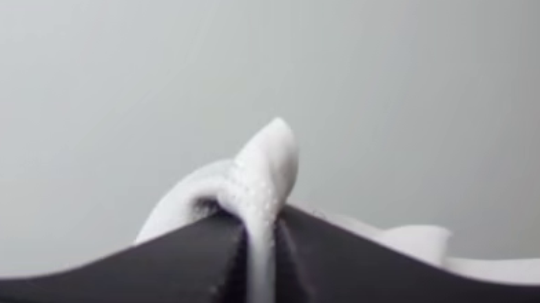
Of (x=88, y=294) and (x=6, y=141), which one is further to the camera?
(x=6, y=141)

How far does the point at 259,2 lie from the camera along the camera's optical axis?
23.16 inches

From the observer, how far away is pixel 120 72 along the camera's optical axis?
57.3 centimetres

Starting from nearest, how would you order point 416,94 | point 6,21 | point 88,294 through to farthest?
point 88,294, point 6,21, point 416,94

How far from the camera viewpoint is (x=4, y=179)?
1.859 ft

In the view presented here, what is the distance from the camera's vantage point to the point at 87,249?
1.973 feet

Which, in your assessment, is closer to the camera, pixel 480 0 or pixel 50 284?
pixel 50 284

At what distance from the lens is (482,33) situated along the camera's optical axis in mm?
654

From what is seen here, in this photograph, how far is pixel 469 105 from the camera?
2.178 ft

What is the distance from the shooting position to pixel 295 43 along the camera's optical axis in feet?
1.984

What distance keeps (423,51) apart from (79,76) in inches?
18.39

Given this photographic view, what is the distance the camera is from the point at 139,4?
0.563m

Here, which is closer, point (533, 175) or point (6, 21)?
point (6, 21)

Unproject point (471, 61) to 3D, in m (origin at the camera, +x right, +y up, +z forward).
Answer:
(0.301, 0.127, 0.656)

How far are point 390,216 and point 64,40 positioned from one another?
503mm

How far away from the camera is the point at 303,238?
3.04 inches

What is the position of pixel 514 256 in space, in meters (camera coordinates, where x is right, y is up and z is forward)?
(0.411, -0.190, 0.720)

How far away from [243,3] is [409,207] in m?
0.368

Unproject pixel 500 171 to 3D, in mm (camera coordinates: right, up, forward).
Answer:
(362, -40, 691)

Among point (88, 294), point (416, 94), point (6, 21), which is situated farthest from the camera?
point (416, 94)

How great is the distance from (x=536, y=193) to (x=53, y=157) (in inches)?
29.22

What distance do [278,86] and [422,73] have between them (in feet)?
0.680
